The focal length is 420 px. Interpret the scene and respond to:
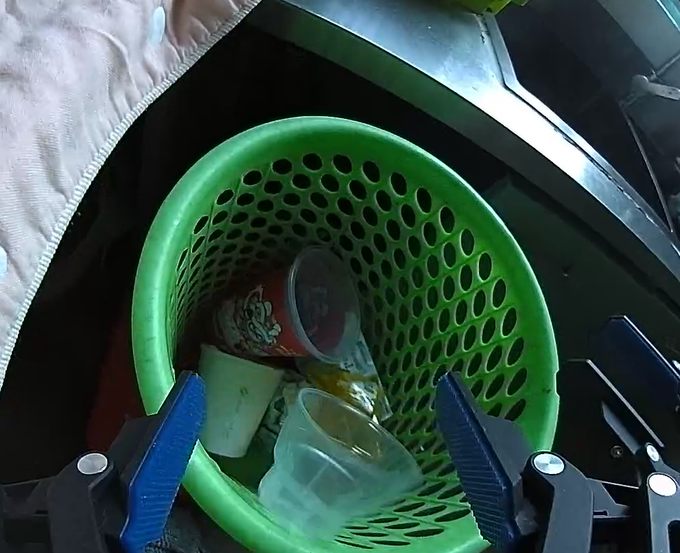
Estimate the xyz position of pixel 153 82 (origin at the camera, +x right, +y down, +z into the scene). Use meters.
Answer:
(-0.108, -0.114, 0.212)

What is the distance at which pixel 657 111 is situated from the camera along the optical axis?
69.7 cm

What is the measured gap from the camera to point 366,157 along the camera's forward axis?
27.8 cm

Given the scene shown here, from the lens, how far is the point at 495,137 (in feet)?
1.06

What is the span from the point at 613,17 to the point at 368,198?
0.74 meters

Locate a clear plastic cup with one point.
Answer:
(339, 459)

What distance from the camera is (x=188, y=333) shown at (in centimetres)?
34.6

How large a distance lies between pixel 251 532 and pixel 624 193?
51.6 centimetres

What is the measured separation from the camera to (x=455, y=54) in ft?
1.08

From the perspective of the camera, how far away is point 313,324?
33.7 cm

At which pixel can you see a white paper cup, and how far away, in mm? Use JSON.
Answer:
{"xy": [236, 404], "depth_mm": 321}

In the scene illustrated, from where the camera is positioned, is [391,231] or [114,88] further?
[391,231]

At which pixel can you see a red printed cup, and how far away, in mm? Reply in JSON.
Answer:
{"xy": [277, 314], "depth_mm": 307}

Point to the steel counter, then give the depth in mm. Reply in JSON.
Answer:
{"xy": [387, 26], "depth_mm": 291}

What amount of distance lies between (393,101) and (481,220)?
4.69 inches

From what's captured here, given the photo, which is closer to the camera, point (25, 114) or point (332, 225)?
point (25, 114)

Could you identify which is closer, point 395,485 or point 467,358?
point 395,485

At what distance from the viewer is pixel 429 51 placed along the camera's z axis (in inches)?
12.03

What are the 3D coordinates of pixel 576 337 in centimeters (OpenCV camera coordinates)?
(36.5, 9.5, 57.8)

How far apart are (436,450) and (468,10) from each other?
0.47 m

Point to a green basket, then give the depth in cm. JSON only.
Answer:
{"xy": [510, 266], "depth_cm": 29.6}

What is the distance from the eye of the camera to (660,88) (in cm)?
57.0
